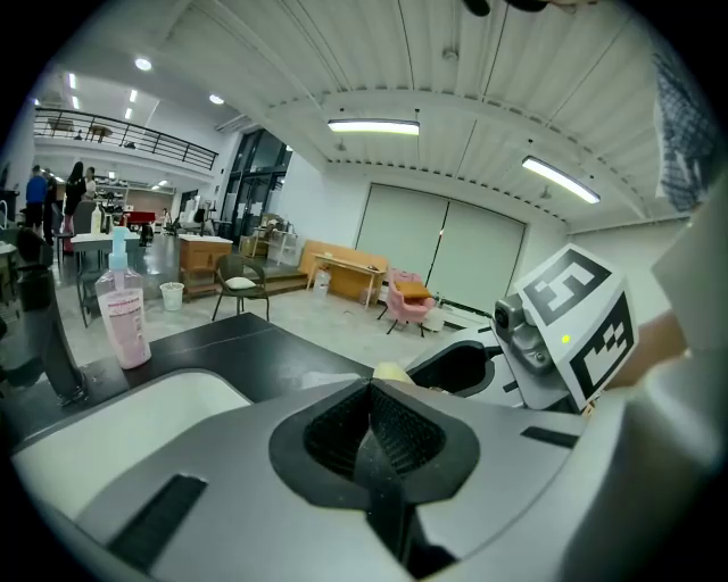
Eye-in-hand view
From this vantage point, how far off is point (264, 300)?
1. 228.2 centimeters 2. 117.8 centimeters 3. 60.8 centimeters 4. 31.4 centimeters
1.
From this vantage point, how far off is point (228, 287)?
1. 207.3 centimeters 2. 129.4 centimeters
2.
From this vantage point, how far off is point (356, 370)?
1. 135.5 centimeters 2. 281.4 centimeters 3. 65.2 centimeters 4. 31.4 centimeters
4.
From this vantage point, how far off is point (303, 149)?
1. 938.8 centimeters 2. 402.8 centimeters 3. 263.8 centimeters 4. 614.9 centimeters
3.
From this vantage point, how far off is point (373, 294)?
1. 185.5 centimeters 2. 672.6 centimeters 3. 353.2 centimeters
3.
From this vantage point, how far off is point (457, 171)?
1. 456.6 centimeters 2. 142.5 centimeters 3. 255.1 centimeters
3.
